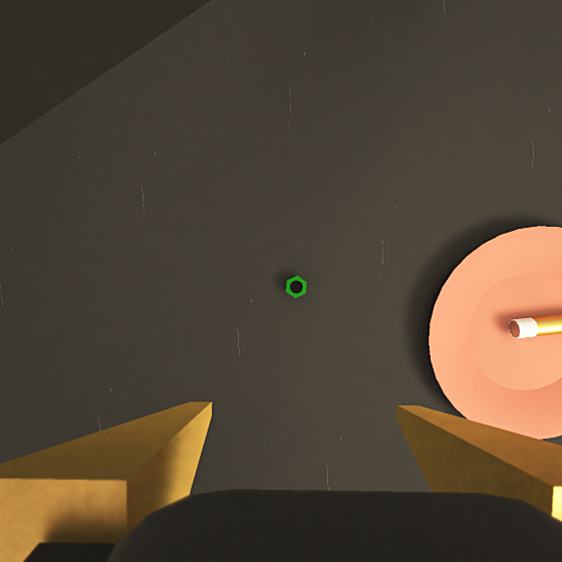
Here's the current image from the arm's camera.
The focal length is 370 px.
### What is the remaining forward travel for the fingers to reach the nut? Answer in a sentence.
Along the gripper's pointing direction, the nut lies ahead of the fingertips by 23.4 cm.

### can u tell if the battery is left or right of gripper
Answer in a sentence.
The side of the gripper that the battery is on is the right.

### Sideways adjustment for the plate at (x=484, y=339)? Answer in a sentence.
Laterally, the plate lies away from the gripper tips by 19.7 cm to the right.

